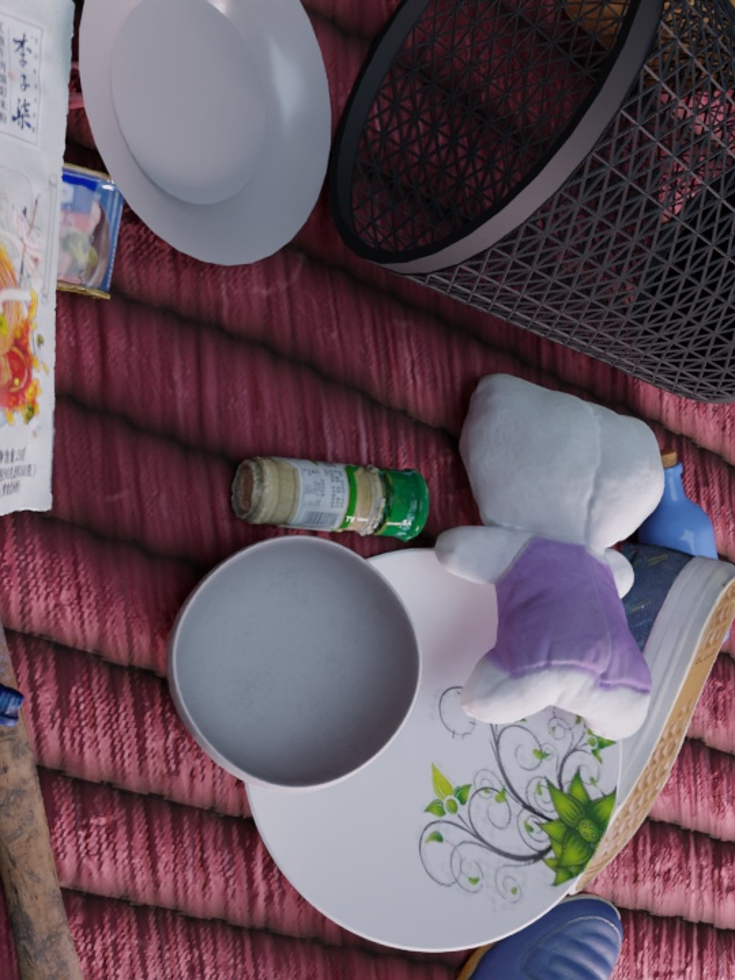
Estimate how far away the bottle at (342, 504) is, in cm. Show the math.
Edge pixels: (232, 488), (429, 507)
Real span ≈ 11.2 cm
Apparent span = √((429 - 232)² + (507 - 488)²) = 198 px
Focal length ≈ 1250 px
Distance = focal length · real span / apparent span = 1250 · 11.2 / 198 = 70.7 cm
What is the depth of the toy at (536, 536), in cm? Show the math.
Edge pixels: (529, 381), (508, 722)
Real span ≈ 19.7 cm
Apparent span = √((529 - 508)² + (722 - 381)²) = 342 px
Distance = focal length · real span / apparent span = 1250 · 19.7 / 342 = 72.0 cm
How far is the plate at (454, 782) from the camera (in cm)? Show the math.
Edge pixels: (492, 589), (319, 910)
Real span ≈ 21.5 cm
Apparent span = √((492 - 319)² + (910 - 589)²) = 365 px
Distance = focal length · real span / apparent span = 1250 · 21.5 / 365 = 73.6 cm
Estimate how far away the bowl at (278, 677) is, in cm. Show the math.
Edge pixels: (167, 663), (419, 661)
Real span ≈ 13.7 cm
Apparent span = √((419 - 167)² + (663 - 661)²) = 252 px
Distance = focal length · real span / apparent span = 1250 · 13.7 / 252 = 68.0 cm
